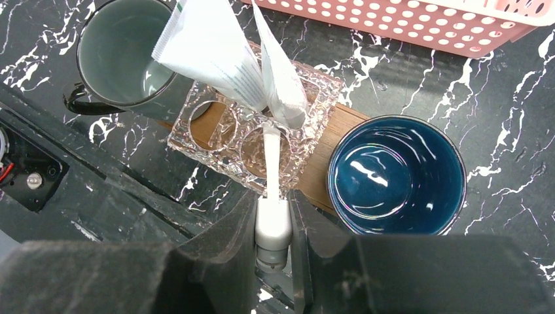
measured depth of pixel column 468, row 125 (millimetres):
287
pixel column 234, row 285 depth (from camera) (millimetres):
54
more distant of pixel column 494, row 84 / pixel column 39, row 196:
pixel column 39, row 196
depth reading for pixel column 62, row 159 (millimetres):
347
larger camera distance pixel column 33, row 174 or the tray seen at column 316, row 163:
pixel column 33, row 174
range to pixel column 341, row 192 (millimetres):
277
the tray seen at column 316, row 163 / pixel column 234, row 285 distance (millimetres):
229
